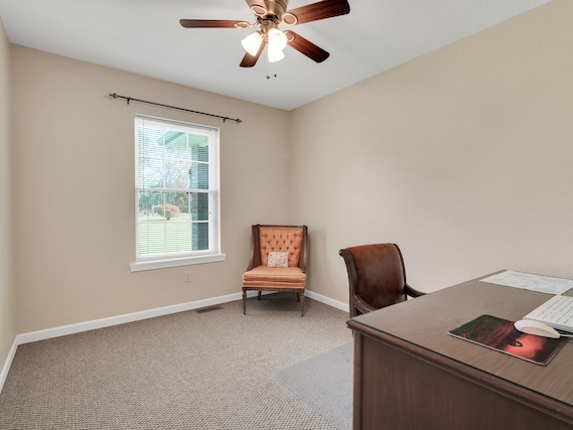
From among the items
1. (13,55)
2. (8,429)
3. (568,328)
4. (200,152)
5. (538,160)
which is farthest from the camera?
(200,152)

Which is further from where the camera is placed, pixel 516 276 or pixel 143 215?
pixel 143 215

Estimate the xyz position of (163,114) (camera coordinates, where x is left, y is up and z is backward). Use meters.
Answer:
(1.35, 1.11, -3.35)

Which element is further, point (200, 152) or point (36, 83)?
point (200, 152)

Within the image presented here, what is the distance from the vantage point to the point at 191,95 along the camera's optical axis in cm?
352

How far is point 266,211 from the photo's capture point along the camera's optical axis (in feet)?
13.7

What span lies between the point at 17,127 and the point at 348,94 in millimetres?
3179

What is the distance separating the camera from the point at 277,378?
2.16m

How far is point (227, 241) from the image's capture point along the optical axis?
3853 mm

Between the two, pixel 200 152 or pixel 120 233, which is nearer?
pixel 120 233

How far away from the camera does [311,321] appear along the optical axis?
125 inches

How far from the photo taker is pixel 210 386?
2081mm

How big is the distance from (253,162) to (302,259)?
4.74ft

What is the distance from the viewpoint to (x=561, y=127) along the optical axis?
6.22 feet

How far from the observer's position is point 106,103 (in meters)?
3.03

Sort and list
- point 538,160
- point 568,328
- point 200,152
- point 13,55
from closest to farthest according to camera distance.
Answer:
1. point 568,328
2. point 538,160
3. point 13,55
4. point 200,152

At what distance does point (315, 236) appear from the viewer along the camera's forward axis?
3929 mm

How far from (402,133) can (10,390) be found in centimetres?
363

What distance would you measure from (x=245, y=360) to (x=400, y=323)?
68.9 inches

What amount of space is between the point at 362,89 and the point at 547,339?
2920 mm

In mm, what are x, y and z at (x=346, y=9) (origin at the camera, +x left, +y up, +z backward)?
(-332, 1124, -1622)

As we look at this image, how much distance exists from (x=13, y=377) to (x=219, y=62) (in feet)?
9.85

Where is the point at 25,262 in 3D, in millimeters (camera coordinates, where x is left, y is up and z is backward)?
(2297, -416, -2711)
